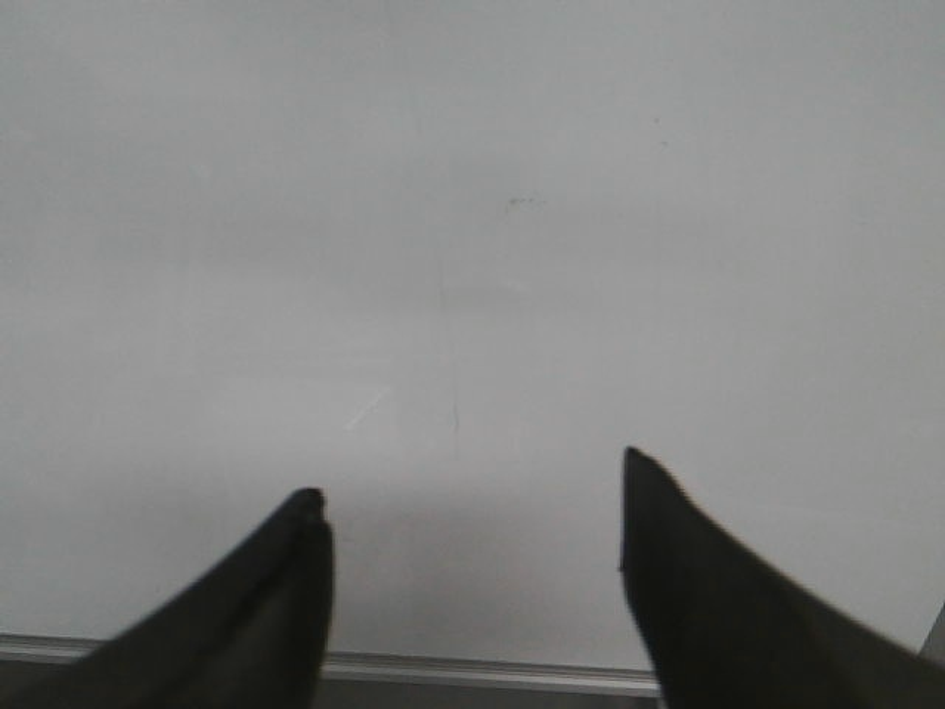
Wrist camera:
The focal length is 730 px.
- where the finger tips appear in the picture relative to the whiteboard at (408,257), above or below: below
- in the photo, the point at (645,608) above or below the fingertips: below
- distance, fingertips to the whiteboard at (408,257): 17.2 centimetres
